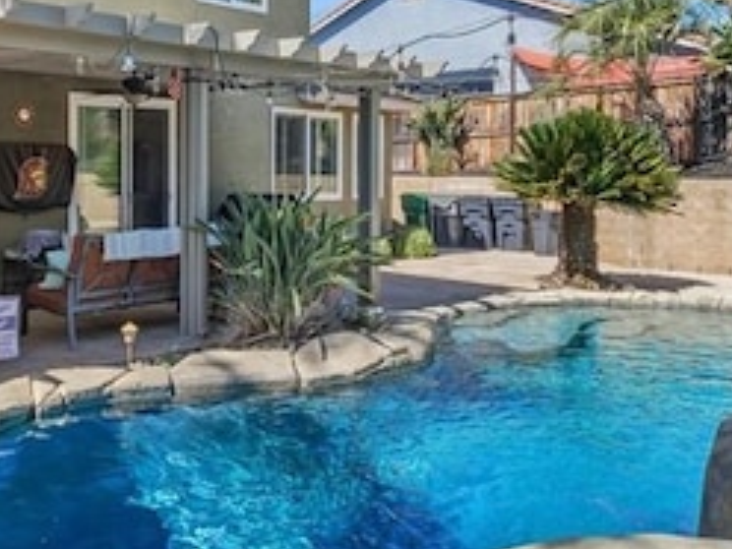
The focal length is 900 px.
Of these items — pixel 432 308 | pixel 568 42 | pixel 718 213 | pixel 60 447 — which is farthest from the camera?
pixel 568 42

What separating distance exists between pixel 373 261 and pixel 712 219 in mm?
9107

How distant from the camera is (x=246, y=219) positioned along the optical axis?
9279 mm

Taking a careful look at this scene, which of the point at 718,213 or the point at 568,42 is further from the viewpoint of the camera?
the point at 568,42

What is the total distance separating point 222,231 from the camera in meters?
9.48

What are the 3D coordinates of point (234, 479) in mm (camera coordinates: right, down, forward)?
(-929, 1379, 6361)

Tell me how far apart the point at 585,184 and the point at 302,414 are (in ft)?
24.5

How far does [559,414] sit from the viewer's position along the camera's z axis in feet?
28.3

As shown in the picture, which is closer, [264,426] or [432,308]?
[264,426]

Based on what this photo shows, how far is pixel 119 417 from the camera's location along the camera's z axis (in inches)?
280

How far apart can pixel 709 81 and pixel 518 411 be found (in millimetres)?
12507

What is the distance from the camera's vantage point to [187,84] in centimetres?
869

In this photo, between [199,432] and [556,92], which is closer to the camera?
[199,432]

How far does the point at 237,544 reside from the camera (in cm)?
542

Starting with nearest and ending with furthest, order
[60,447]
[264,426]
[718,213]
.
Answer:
[60,447] < [264,426] < [718,213]

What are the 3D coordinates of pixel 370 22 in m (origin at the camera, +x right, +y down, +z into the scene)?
(0.11, -7.86, 28.00)

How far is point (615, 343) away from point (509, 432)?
4.21 meters

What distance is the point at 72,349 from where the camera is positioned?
825 cm

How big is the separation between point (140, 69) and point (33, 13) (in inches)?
79.4

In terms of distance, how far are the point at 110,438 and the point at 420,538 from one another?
234 cm

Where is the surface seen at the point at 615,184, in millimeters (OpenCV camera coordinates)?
(3410, -1367, 13962)

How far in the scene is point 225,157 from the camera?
13.8 meters

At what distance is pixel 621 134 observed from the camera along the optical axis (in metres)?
14.1
